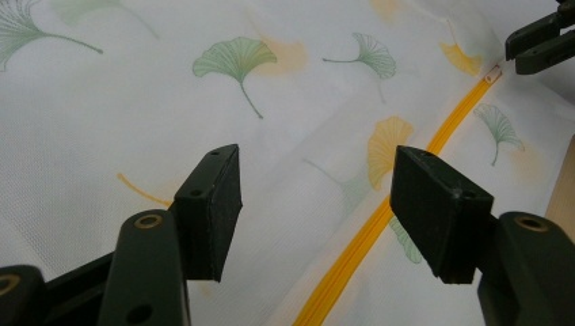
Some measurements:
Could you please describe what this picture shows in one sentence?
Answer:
Black gripper jaws are held over a white, leaf-patterned fabric item with a yellow-orange zipper running across it, and another dark gripper is partly visible at the upper right.
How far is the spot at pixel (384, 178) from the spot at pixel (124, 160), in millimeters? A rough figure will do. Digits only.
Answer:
155
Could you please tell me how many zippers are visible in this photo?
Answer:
There is one zipper visible.
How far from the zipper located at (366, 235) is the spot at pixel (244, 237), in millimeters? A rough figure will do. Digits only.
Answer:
73
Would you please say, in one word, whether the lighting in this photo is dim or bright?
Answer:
Dim
